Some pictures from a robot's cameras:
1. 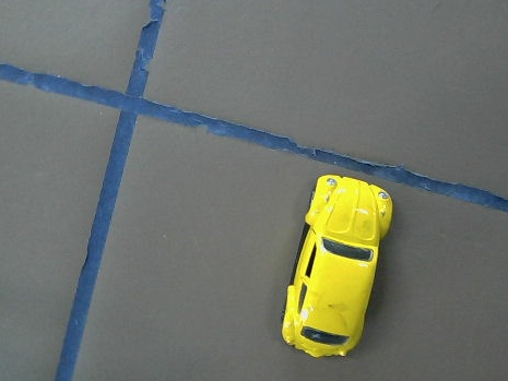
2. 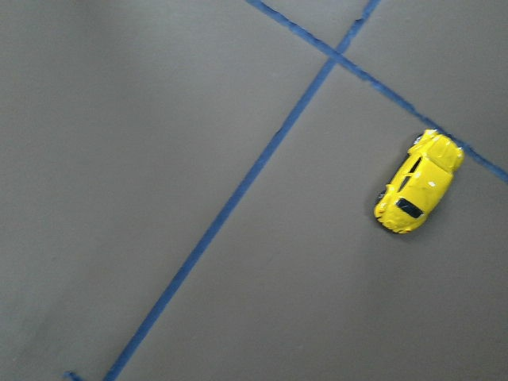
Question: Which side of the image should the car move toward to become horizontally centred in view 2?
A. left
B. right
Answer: A

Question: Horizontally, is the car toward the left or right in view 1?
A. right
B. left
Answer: A

